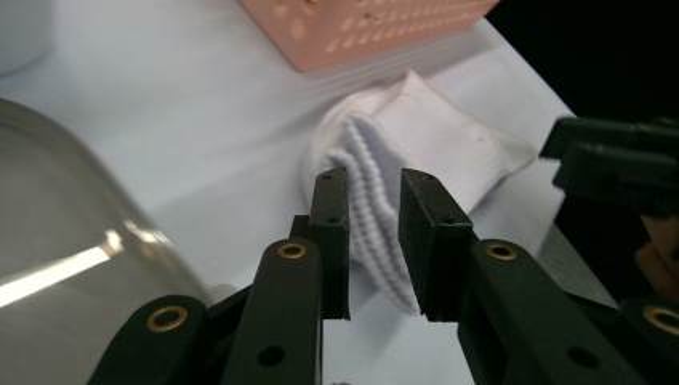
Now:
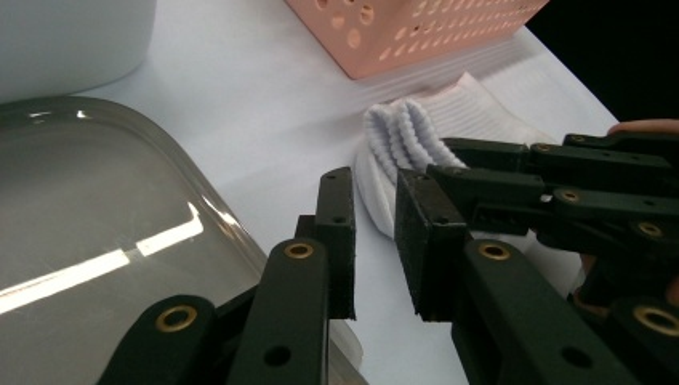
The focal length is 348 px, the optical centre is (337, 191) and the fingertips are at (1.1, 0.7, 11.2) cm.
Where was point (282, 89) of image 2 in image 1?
[219, 82]
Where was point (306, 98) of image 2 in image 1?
[247, 93]
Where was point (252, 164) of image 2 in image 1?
[181, 168]
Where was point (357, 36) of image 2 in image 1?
[302, 25]
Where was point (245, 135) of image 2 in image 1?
[174, 135]
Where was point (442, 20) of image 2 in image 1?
[393, 10]
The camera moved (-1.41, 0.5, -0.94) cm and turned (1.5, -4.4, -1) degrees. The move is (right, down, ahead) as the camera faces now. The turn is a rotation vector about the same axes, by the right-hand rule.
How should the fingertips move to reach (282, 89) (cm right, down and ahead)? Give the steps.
Match in image 1: (219, 82)
Lens distortion: small
Corrected for the turn = (219, 82) rotated by (-1.5, 4.4, 1) degrees = (251, 92)
Parallax in x = 251 - 282 = -31 px
Pixels from centre = 251 - 337 = -86 px
Depth = (focal length * move right - pixels from centre * move ahead) / parallax = (348 * (-1.41) - (-86) * (-0.94)) / (-31) = (-490.68 - 80.84) / (-31) = -571.52 / (-31) = 18.4 cm
Right of the camera = (x - centre x) * depth / focal length = (282 - 337) * 18.4 / 348 = -2.9 cm
Down from the camera = (y - centre y) * depth / focal length = (89 - 191) * 18.4 / 348 = -5.4 cm
Offset = (right, down, depth) - fingertips = (-2.9, -5.4, 18.4) - (1.1, 0.7, 11.2) = (-4.0, -6.1, 7.2) cm
Between the fingers? no
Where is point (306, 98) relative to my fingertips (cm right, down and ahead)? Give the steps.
Match in image 1: (247, 93)
Lens distortion: small
Corrected for the turn = (247, 93) rotated by (-1.5, 4.4, 1) degrees = (277, 103)
Parallax in x = 277 - 306 = -29 px
Pixels from centre = 277 - 337 = -60 px
Depth = (focal length * move right - pixels from centre * move ahead) / parallax = (348 * (-1.41) - (-60) * (-0.94)) / (-29) = (-490.68 - 56.4) / (-29) = -547.08 / (-29) = 18.9 cm
Right of the camera = (x - centre x) * depth / focal length = (306 - 337) * 18.9 / 348 = -1.7 cm
Down from the camera = (y - centre y) * depth / focal length = (98 - 191) * 18.9 / 348 = -5.1 cm
Offset = (right, down, depth) - fingertips = (-1.7, -5.1, 18.9) - (1.1, 0.7, 11.2) = (-2.8, -5.8, 7.7) cm
Between the fingers? no
